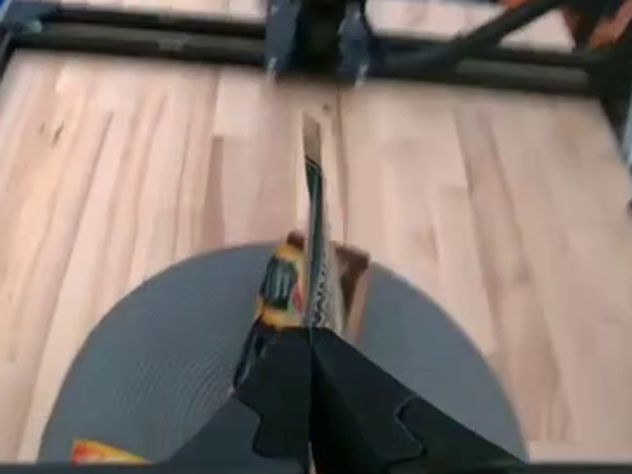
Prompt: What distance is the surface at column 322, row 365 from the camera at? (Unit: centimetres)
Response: 8.6 centimetres

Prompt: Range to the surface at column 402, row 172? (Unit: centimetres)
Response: 62.0 centimetres

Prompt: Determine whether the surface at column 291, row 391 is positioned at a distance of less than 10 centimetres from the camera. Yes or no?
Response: yes

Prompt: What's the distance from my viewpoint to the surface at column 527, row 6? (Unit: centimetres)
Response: 64.0 centimetres

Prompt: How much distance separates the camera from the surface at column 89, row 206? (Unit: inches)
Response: 20.8 inches

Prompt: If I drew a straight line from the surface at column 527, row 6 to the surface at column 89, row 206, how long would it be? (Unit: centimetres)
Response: 51.1 centimetres

